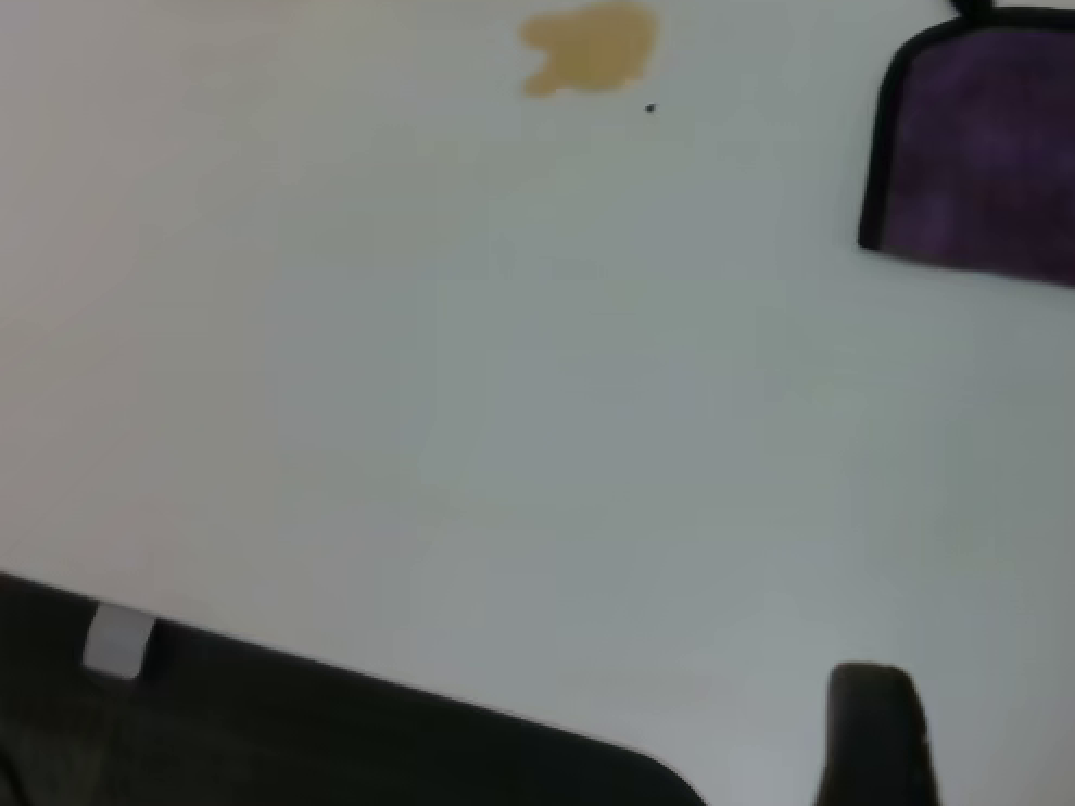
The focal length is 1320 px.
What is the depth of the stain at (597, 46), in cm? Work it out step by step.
True size ≈ 4.5 cm
Opposite edges: (546, 52), (654, 40)
Size in pixels = √((654 − 546)² + (52 − 40)²) = 109 px
Depth = focal length × true size ÷ size in pixels = 1320 × 4.5 ÷ 109 = 54.5 cm
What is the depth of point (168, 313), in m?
0.521
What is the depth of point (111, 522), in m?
0.492
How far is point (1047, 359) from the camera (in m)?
0.477
